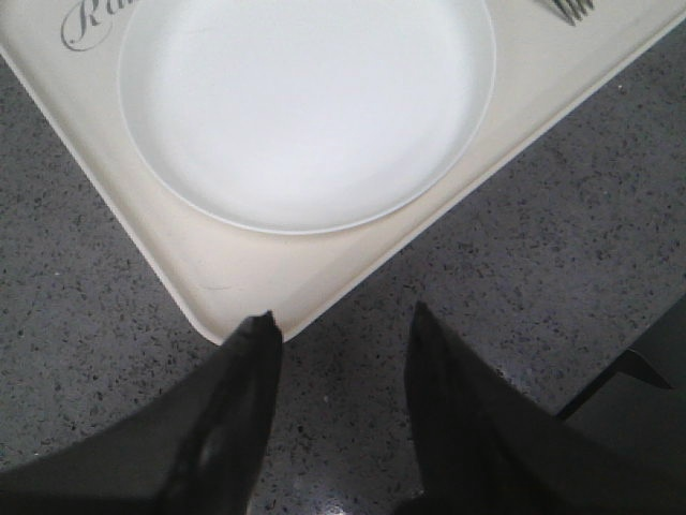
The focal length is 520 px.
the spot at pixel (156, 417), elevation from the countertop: 15.9 centimetres
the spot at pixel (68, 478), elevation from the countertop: 17.4 centimetres
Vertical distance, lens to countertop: 23.8 centimetres
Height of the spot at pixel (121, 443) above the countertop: 16.6 centimetres
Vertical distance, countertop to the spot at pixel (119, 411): 0.0 centimetres
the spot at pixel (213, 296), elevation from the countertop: 0.0 centimetres
